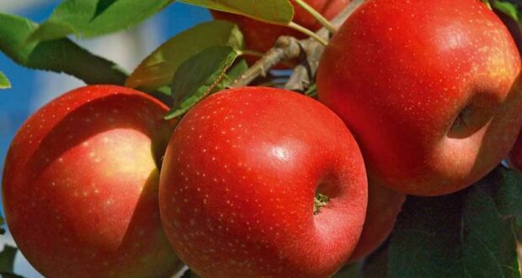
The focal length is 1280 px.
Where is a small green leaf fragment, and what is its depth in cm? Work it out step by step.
Position in the image: (182, 52)
Edge pixels: (125, 84), (234, 24)
Apparent size = sqrt((234 - 125)^2 + (84 - 24)^2) = 124 px
Physical size: about 5.1 cm
Distance from the camera = focal length * physical size / apparent size = 1280 * 5.1 / 124 = 52.6 cm
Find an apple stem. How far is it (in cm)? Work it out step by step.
Position in the image: (307, 33)
Edge pixels: (290, 23), (327, 44)
Apparent size = sqrt((327 - 290)^2 + (44 - 23)^2) = 43 px
Physical size: about 1.7 cm
Distance from the camera = focal length * physical size / apparent size = 1280 * 1.7 / 43 = 50.6 cm
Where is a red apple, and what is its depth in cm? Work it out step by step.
Position in the image: (378, 219)
Edge pixels: (359, 259), (390, 189)
Apparent size = sqrt((390 - 359)^2 + (259 - 189)^2) = 77 px
Physical size: about 3.1 cm
Distance from the camera = focal length * physical size / apparent size = 1280 * 3.1 / 77 = 51.5 cm
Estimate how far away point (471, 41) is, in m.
0.469
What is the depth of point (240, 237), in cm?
44.4
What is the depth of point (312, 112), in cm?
46.1
